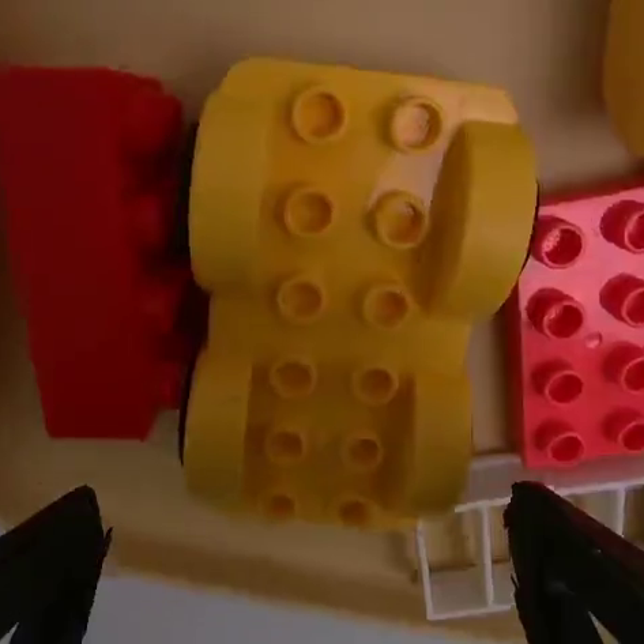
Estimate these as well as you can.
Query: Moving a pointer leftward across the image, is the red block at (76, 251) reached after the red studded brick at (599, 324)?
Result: yes
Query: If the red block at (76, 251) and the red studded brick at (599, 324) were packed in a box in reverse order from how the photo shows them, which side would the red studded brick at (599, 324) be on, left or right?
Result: left
